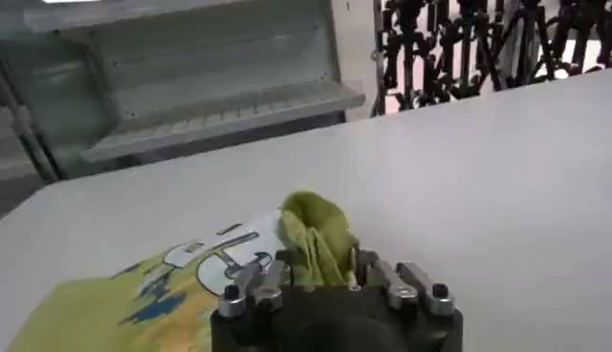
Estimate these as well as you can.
Input: Is the surface at 205,187 nearer to the camera than the surface at 49,177, or the other way round?
Output: Between the surface at 49,177 and the surface at 205,187, the one more in the foreground is the surface at 205,187.
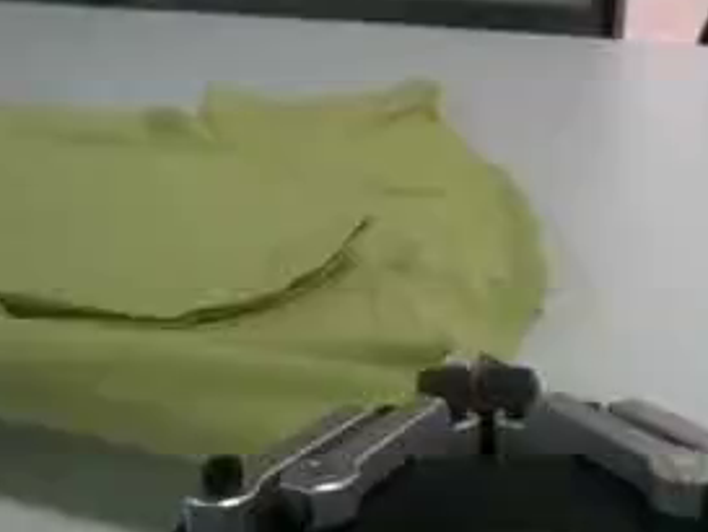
Input: Is the surface at 369,208 nearer to the camera than the surface at 24,97, or the other way round?
Output: Between the surface at 24,97 and the surface at 369,208, the one more in the foreground is the surface at 369,208.
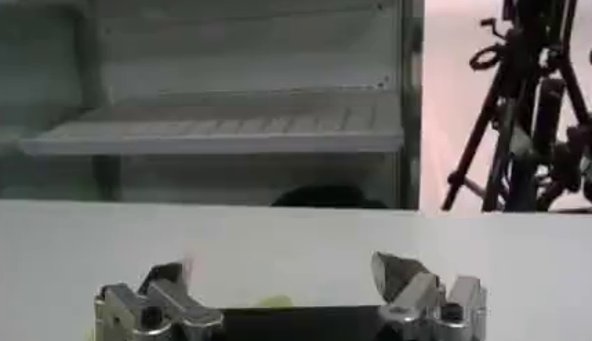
Input: Is the surface at 73,336 nearer to the camera than the surface at 126,220, or the other way round?
Output: Between the surface at 126,220 and the surface at 73,336, the one more in the foreground is the surface at 73,336.
